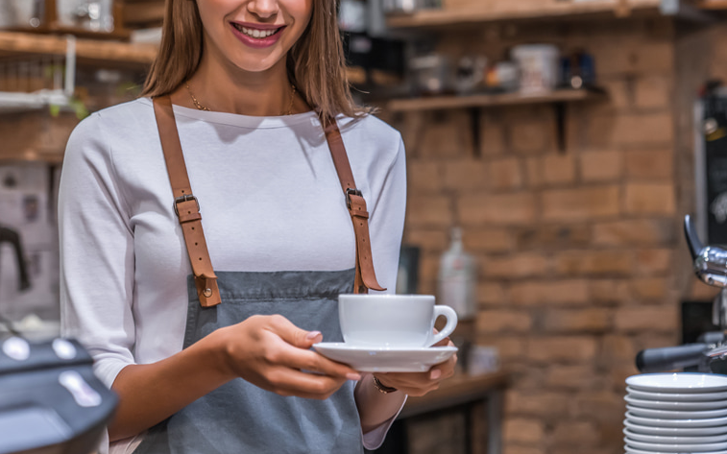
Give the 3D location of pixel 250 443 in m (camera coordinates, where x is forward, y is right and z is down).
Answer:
(1.04, -0.13, 0.25)

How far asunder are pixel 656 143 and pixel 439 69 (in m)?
0.84

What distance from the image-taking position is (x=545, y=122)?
3459mm

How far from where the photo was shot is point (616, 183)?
3336mm

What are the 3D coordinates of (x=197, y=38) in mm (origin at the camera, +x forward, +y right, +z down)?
(1194, -219, -248)

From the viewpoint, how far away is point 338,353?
0.84 metres

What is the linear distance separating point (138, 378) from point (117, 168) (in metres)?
0.25

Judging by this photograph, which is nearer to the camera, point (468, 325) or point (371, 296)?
point (371, 296)

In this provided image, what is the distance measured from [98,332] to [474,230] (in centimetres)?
267

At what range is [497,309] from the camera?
3.51m

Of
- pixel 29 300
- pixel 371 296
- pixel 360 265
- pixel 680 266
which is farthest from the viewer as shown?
pixel 680 266

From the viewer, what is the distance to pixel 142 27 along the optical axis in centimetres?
326

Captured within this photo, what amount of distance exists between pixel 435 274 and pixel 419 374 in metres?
2.71

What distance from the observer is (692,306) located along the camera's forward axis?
2.92m

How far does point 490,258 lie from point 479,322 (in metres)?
0.25

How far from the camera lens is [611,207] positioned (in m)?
3.34

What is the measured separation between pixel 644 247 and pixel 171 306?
255 cm

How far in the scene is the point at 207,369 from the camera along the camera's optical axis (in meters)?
0.92

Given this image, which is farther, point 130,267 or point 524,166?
point 524,166

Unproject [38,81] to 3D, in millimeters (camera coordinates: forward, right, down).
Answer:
(2636, -947, -426)

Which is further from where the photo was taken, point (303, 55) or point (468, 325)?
point (468, 325)

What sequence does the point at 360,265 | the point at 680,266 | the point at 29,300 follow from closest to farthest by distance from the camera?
1. the point at 360,265
2. the point at 29,300
3. the point at 680,266

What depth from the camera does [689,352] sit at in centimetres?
132
